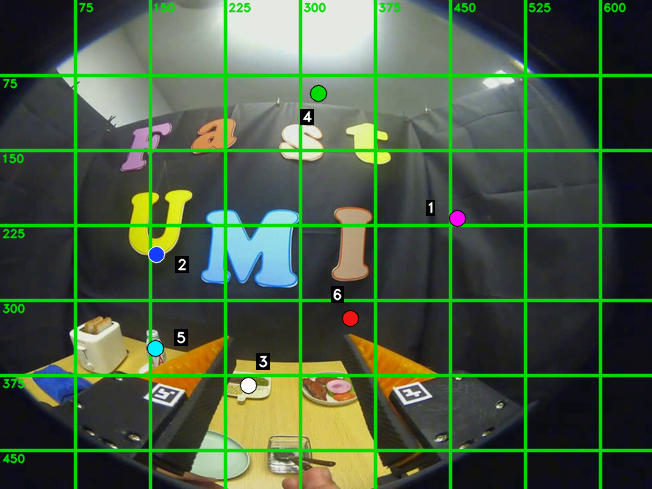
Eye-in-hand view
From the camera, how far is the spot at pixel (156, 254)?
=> 655 millimetres
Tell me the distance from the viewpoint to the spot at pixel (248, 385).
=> 505 millimetres
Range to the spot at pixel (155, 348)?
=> 436 millimetres
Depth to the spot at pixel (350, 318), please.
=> 803 millimetres
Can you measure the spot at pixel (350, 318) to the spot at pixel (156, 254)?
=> 791 millimetres
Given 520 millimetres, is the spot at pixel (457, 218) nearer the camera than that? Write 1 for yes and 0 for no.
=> 0
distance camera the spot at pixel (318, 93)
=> 1156 millimetres
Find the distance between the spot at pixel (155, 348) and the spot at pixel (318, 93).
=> 1738 millimetres
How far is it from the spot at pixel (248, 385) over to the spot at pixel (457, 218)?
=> 978 millimetres
